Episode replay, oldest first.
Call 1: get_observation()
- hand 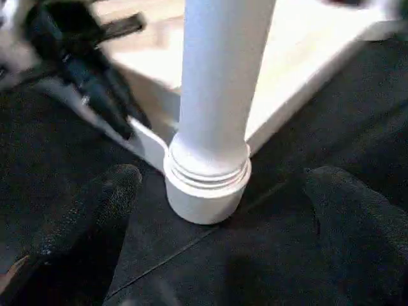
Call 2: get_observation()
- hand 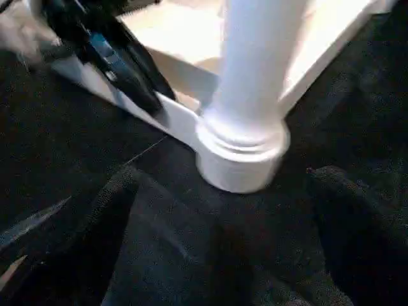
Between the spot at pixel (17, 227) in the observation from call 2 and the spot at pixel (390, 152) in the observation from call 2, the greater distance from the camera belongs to the spot at pixel (390, 152) in the observation from call 2.
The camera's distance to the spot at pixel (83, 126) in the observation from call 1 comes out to 26cm.
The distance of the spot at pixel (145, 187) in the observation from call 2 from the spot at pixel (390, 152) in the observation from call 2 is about 25cm.
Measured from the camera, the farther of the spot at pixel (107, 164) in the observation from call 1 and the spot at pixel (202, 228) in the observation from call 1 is the spot at pixel (107, 164) in the observation from call 1.
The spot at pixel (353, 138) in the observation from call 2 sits 27cm from the camera.
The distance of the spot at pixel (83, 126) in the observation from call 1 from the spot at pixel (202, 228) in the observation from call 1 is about 17cm.
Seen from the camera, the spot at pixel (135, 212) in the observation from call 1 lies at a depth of 19cm.
